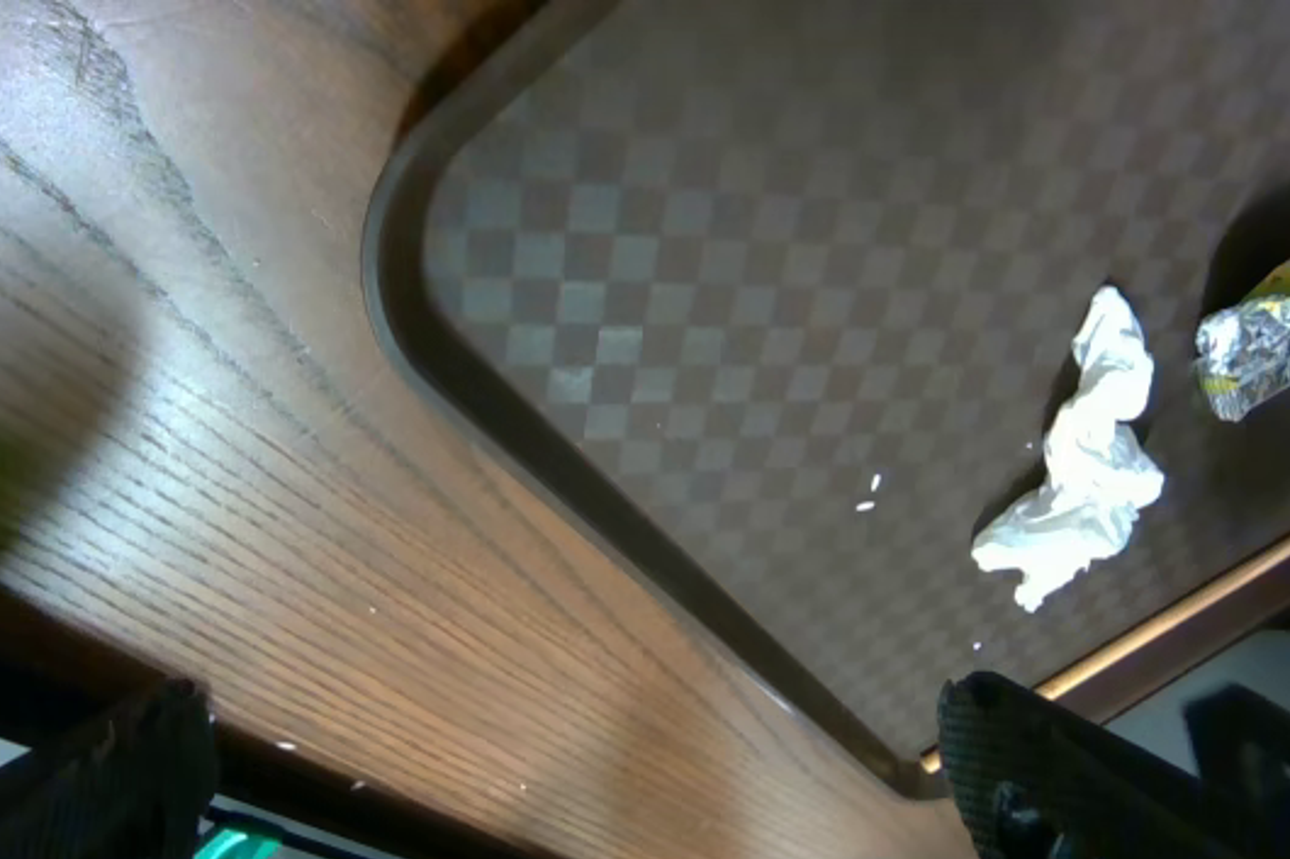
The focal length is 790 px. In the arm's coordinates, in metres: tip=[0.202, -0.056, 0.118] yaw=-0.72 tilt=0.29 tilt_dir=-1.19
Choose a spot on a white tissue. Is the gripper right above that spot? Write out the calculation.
White tissue: at (1064, 526)
Spot straight below the gripper: (435, 300)
Offset right in the picture ≈ 0.219 m
Offset up in the picture ≈ -0.103 m
Picture right, in the arm's axes = (cos(yaw), sin(yaw)) = (cos(-0.72), sin(-0.72)) = (0.752, -0.659)
Picture up, in the arm's axes = (-sin(yaw), cos(yaw)) = (0.659, 0.752)
Move = offset right · picture right + offset up · picture up = 0.219 · (0.752, -0.659) + (-0.103) · (0.659, 0.752) = (0.097, -0.222) m
New position = tip + move = (0.202, -0.056) + (0.097, -0.222) = (0.299, -0.278) m
Distance to move = √(0.097² + (-0.222)²) = 0.242 m
Lined up (within 0.02 m)? 0.242 ≥ 0.02, so no
